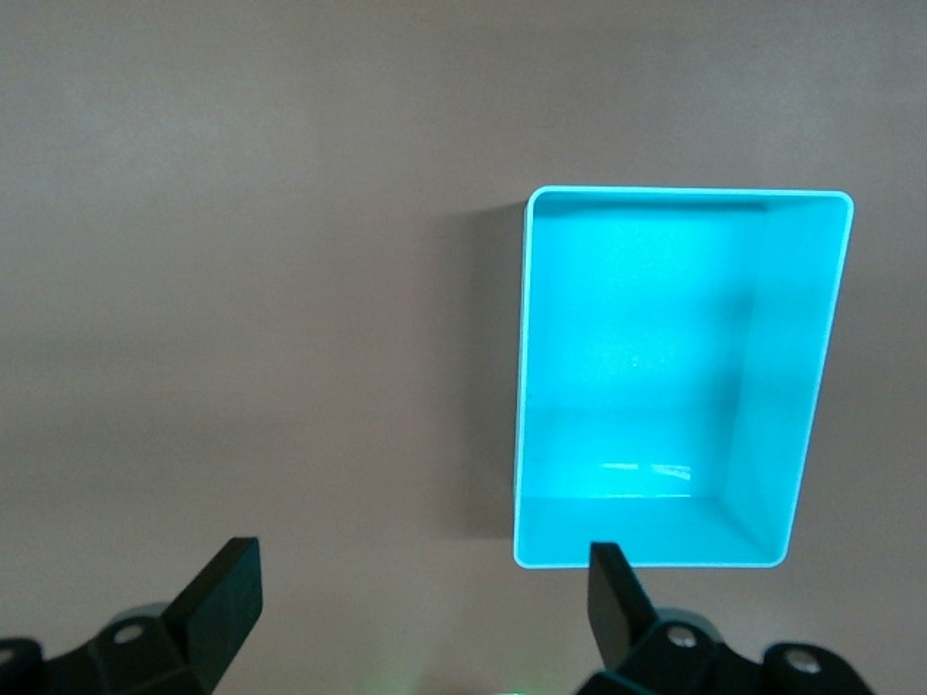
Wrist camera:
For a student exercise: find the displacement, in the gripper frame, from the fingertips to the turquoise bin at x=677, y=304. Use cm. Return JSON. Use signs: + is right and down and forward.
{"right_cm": 21.1, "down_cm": -6.0, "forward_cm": 36.8}
